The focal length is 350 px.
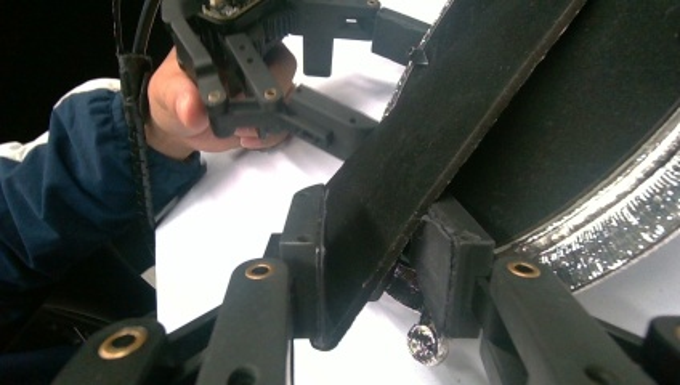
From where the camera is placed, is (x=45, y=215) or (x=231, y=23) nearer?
(x=231, y=23)

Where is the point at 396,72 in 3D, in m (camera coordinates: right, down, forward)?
(0.037, -0.076, 0.223)

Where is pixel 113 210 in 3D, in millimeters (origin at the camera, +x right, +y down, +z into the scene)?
(-178, 15, 273)

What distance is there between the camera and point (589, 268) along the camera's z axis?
75 millimetres

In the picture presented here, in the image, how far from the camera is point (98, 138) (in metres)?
0.24

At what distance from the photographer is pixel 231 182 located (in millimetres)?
262

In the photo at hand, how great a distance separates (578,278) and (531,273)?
0.02 metres

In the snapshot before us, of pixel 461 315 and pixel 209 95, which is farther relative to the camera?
pixel 209 95

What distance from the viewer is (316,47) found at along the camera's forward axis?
209 millimetres

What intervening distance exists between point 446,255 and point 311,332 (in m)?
0.03

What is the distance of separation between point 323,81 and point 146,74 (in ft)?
0.41

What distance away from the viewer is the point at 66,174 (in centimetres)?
25.0

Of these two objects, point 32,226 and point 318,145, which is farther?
point 32,226

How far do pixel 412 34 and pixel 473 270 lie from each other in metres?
0.16

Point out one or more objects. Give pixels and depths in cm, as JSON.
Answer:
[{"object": "flat black stand panel", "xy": [448, 121], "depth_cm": 8.9}]

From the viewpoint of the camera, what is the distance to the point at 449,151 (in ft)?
0.28

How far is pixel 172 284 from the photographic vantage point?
227 mm

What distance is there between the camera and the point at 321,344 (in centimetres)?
7.7
